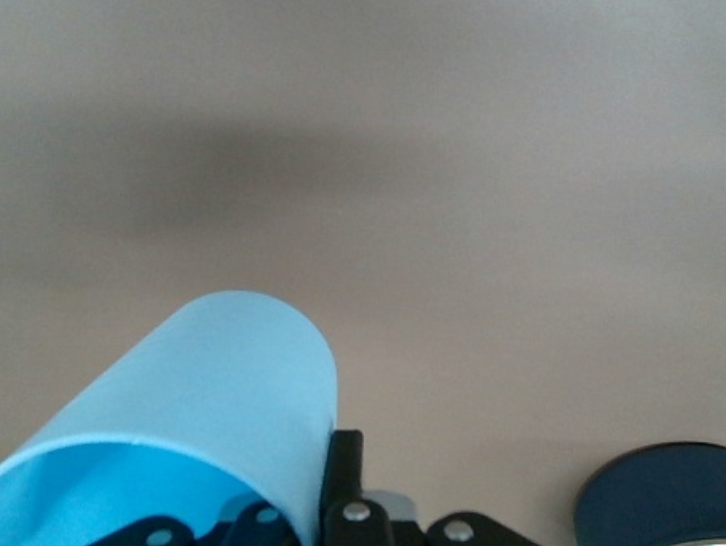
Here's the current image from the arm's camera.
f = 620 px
Camera distance of the point at (315, 112) (inches)? Number only.
14.5
Which lies at a shorter distance from the camera: the point at (659, 193) or the point at (500, 502)?
point at (659, 193)
The point at (659, 193) and the point at (447, 412): distance (inches)? Number only.
8.7
Depth-wise, which is further back, the point at (691, 310) or the point at (447, 412)?
point at (447, 412)
What's the depth to the point at (254, 51) (inches)? Number only.
13.9
How far into the scene is the point at (501, 213), counting from the camera (inches)? Number only.
15.3
Give the 3D distance separating the point at (500, 502) and the point at (254, 51). (Unit: inches) Number only.
15.7
